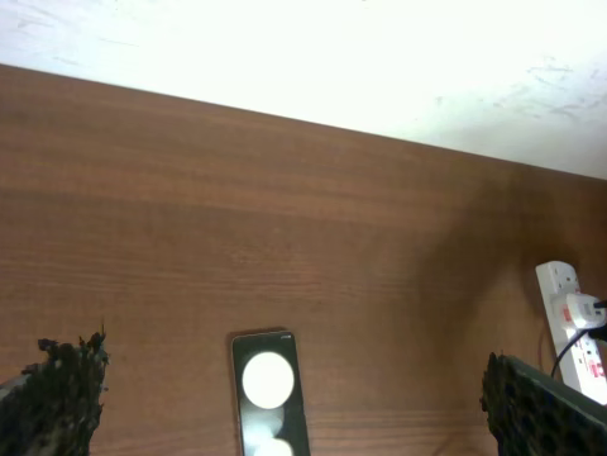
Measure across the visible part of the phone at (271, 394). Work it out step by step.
Real size ≈ 7.1 cm
Edges: (236, 398), (301, 392)
Apparent size = sqrt((301 - 236)^2 + (398 - 392)^2) = 65 px
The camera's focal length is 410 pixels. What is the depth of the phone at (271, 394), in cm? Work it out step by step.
Distance = focal length * real size / apparent size = 410 * 7.1 / 65 = 44.8 cm
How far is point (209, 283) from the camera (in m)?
0.46
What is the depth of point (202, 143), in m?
0.52
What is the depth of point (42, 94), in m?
0.47
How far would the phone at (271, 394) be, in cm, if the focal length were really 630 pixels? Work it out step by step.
Distance = focal length * real size / apparent size = 630 * 7.1 / 65 = 68.8 cm
